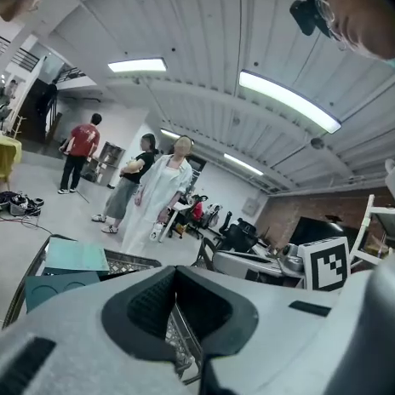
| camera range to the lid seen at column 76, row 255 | 34 cm. |
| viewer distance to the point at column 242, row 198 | 487 cm. |
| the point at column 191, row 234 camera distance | 362 cm. |
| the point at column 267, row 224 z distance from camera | 408 cm. |
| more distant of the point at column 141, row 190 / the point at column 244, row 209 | The point at column 244, row 209. |
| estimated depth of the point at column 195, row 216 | 379 cm. |
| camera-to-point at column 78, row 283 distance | 24 cm. |
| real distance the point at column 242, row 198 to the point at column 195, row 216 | 212 cm. |
